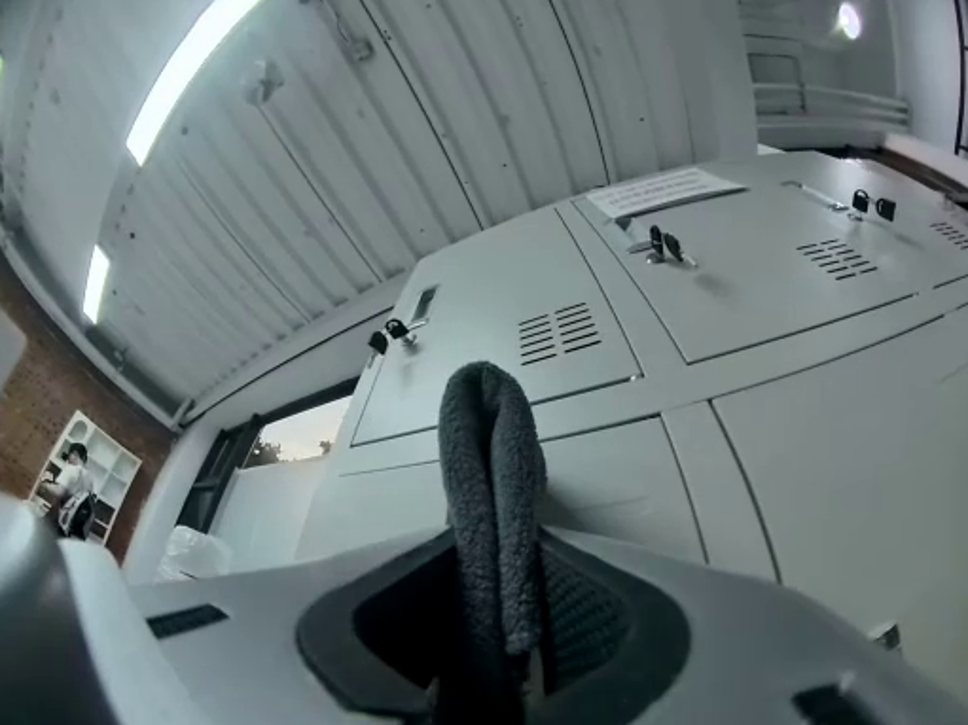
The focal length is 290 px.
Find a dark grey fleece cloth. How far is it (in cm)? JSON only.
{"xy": [495, 472], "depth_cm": 10.1}
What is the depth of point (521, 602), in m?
0.080
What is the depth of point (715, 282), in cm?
20.3
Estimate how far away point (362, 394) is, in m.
0.309
